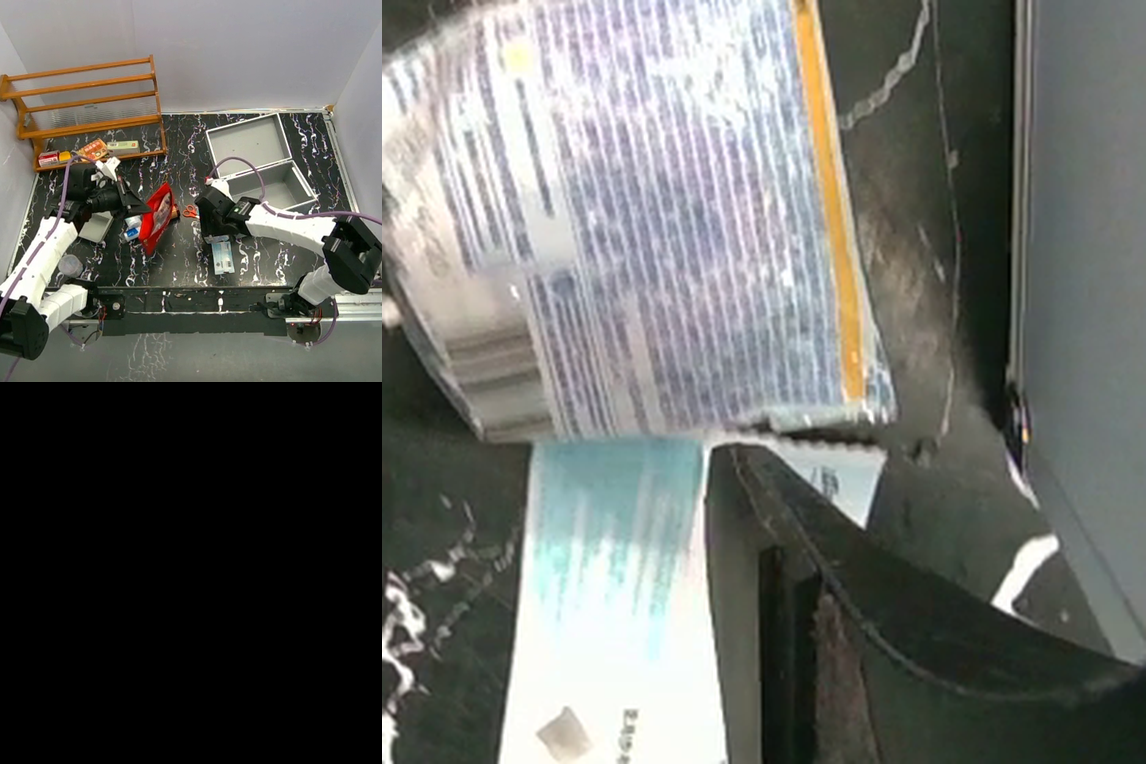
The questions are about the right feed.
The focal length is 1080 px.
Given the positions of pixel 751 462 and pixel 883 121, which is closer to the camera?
pixel 751 462

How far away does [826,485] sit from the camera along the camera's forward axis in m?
0.189

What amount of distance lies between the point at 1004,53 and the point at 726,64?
42 mm

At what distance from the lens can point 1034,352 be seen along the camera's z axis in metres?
0.168

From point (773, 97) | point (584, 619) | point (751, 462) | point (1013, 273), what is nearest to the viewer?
point (751, 462)

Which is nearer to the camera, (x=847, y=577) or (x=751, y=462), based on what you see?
(x=847, y=577)

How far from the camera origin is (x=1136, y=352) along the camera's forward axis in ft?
0.420

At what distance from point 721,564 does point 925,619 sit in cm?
4.9

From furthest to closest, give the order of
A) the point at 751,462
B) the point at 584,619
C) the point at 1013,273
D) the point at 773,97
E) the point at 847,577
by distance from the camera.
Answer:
the point at 584,619
the point at 1013,273
the point at 773,97
the point at 751,462
the point at 847,577

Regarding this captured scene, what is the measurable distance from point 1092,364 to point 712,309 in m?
0.054

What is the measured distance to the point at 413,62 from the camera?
15.6 centimetres

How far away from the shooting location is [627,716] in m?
0.209

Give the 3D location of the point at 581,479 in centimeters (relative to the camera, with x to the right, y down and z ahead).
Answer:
(-3.2, 1.7, 18.8)

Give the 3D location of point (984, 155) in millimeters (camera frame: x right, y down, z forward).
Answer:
(33, -35, 170)

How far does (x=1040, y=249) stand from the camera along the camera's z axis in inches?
6.35

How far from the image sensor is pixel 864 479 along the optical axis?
19.1cm

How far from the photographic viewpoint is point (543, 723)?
0.210m

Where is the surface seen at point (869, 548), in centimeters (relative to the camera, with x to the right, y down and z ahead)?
(1.0, 1.5, 10.4)

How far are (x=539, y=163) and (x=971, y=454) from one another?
0.088 m

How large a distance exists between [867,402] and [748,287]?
29 mm

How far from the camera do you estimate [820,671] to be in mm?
82

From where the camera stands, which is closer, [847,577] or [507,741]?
[847,577]

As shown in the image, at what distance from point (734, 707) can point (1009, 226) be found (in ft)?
0.294
